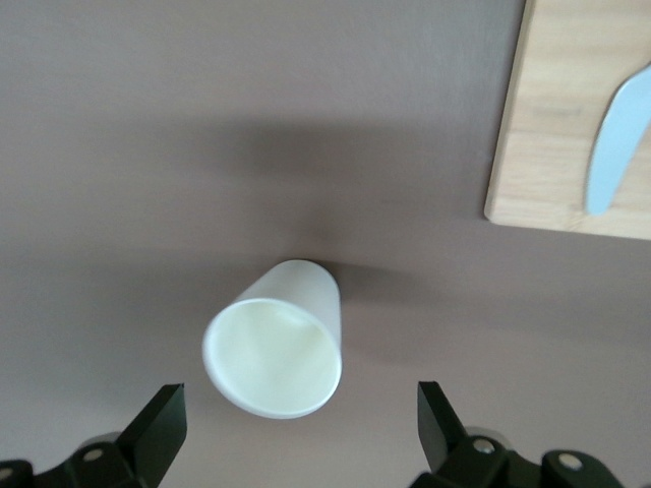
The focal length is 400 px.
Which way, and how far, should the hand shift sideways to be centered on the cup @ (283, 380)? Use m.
Left by 0.015 metres
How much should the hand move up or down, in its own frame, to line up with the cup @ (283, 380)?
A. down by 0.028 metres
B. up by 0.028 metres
A. down by 0.028 metres
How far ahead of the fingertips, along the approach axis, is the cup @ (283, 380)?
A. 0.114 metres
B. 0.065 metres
B. 0.065 metres
